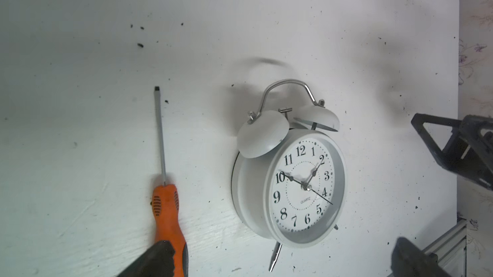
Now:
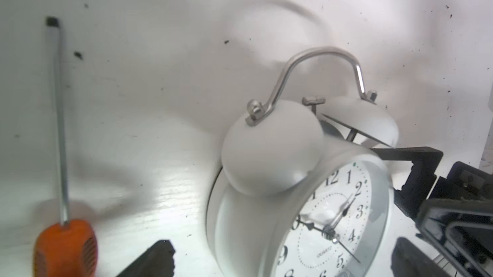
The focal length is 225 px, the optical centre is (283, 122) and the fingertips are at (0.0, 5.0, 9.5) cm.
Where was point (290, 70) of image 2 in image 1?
[266, 94]
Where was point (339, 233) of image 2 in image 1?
[312, 187]
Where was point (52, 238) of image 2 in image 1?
[161, 189]
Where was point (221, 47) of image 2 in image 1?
[230, 88]
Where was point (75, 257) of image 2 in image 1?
[172, 197]
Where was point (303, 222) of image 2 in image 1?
[286, 176]
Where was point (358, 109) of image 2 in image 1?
[312, 111]
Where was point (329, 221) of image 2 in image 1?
[305, 179]
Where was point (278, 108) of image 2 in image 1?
[263, 114]
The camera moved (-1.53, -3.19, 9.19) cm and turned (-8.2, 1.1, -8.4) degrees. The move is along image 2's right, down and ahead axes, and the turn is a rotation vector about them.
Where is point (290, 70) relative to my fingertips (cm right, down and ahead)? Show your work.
Match in image 1: (266, 94)
Lens distortion: small
Without the rotation = (266, 94) rotated by (8.2, -1.1, 8.4) degrees = (268, 58)
Parallax in x = 268 - 290 = -22 px
Pixels from centre = 268 - 283 = -15 px
Depth = (focal length · move right - pixels from centre · move ahead) / parallax = (225 · (-1.53) - (-15) · 9.19) / (-22) = (-344.25 - (-137.85)) / (-22) = -206.4 / (-22) = 9.4 cm
Right of the camera ≈ 0.3 cm
Down from the camera ≈ -2.0 cm
From the fingertips = (right, down, depth) - fingertips = (0.3, -2.0, 9.4) - (0.0, 5.0, 9.5) = (0.3, -7.0, -0.1) cm
If I closed now, would that point be between the fingertips? no
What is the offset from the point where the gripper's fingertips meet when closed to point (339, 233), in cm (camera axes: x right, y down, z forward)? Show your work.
Match in image 1: (312, 187)
Lens distortion: small
Without the rotation = (312, 187) rotated by (8.2, -1.1, 8.4) degrees = (300, 156)
Parallax in y = 156 - 233 = -77 px
Pixels from centre = 156 - 122 = 34 px
Depth = (focal length · move down - pixels from centre · move ahead) / parallax = (225 · (-3.19) - 34 · 9.19) / (-77) = (-717.75 - 312.46) / (-77) = -1030.21 / (-77) = 13.4 cm
Right of the camera ≈ 3.3 cm
Down from the camera ≈ 6.2 cm
From the fingertips = (right, down, depth) - fingertips = (3.3, 6.2, 13.4) - (0.0, 5.0, 9.5) = (3.3, 1.2, 3.9) cm
If I closed now, would that point be between the fingertips? no
